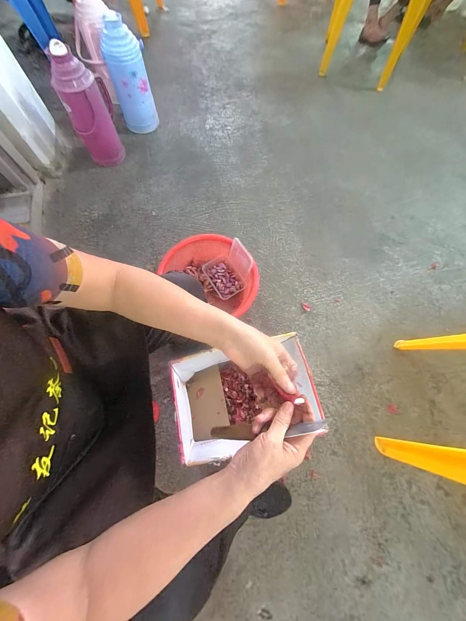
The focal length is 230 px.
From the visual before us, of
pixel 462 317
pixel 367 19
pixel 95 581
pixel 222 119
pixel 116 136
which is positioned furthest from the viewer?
pixel 367 19

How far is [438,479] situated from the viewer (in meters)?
0.718

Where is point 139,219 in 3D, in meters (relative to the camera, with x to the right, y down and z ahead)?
(-0.408, -0.398, 1.017)

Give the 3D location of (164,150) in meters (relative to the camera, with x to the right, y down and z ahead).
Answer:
(-0.339, -0.786, 1.145)

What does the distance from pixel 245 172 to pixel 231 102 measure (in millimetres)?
504

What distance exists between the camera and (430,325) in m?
0.885

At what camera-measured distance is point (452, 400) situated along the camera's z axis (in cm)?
80.2

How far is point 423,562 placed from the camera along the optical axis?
0.651 meters

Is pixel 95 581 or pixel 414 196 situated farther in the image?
pixel 414 196

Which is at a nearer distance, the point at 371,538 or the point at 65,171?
the point at 371,538

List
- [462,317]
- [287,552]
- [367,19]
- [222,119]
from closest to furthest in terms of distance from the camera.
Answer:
1. [287,552]
2. [462,317]
3. [222,119]
4. [367,19]

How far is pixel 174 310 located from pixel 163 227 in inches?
30.54

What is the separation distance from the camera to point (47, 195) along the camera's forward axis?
3.436 feet

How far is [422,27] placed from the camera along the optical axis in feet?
5.060

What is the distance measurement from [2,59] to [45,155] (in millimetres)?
282

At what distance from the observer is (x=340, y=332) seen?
2.879 feet

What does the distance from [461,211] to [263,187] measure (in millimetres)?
920

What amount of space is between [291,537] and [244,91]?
6.570 feet

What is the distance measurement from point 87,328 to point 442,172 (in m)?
1.636

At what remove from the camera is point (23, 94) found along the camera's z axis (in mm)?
892

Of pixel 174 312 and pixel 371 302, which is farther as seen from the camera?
pixel 371 302

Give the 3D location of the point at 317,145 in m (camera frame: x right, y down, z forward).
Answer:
(0.419, -0.819, 1.156)

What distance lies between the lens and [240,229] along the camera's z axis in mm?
1014
